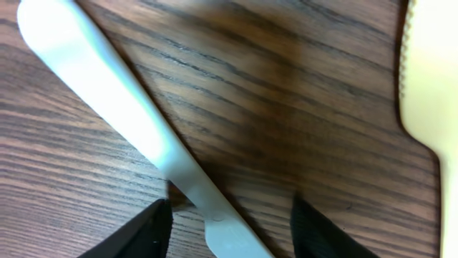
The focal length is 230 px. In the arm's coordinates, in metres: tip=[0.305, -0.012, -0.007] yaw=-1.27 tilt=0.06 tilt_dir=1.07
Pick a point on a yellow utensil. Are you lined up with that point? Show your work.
Yellow utensil: pixel (428, 67)
Spot straight below the gripper: (226, 209)
Offset right in the picture: about 0.061 m
Offset up in the picture: about 0.059 m
Picture right, in the arm's axes = (cos(yaw), sin(yaw)) = (cos(-1.27), sin(-1.27)) = (0.296, -0.955)
Picture up, in the arm's axes = (-sin(yaw), cos(yaw)) = (0.955, 0.296)
Move = offset right * picture right + offset up * picture up = 0.061 * (0.296, -0.955) + 0.059 * (0.955, 0.296) = (0.074, -0.041) m
Target = tip + move = (0.305, -0.012) + (0.074, -0.041) = (0.379, -0.053) m
Length of the move = sqrt(0.074^2 + (-0.041)^2) = 0.085 m
Lined up (within 0.02 m)? 0.085 >= 0.02, so no
